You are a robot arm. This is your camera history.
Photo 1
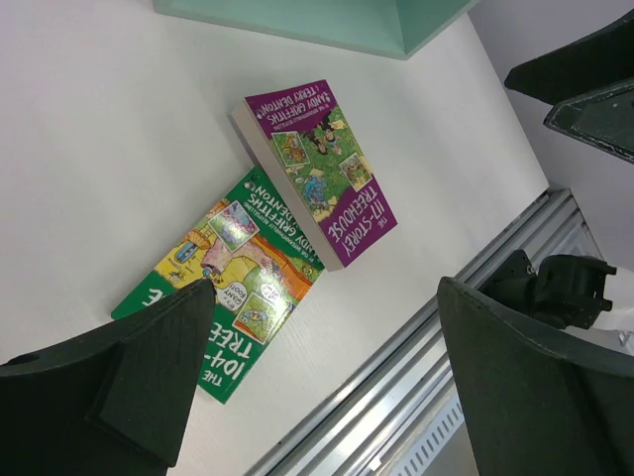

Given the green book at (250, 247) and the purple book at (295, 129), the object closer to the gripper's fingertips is the green book.
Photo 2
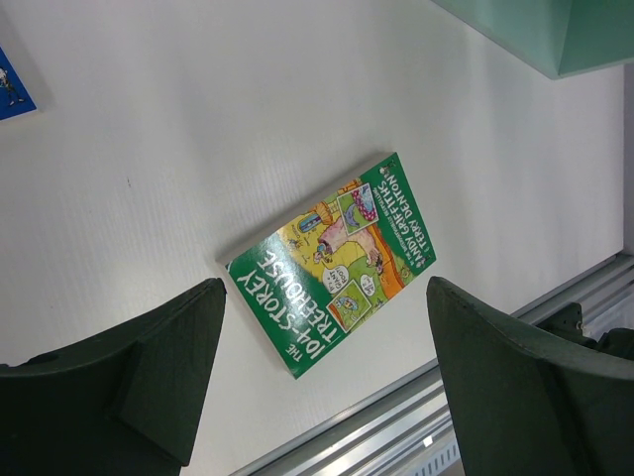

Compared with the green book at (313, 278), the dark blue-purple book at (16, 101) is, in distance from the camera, closer.
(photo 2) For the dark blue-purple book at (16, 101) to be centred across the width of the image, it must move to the right.
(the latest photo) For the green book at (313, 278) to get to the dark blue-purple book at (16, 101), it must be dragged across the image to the left.
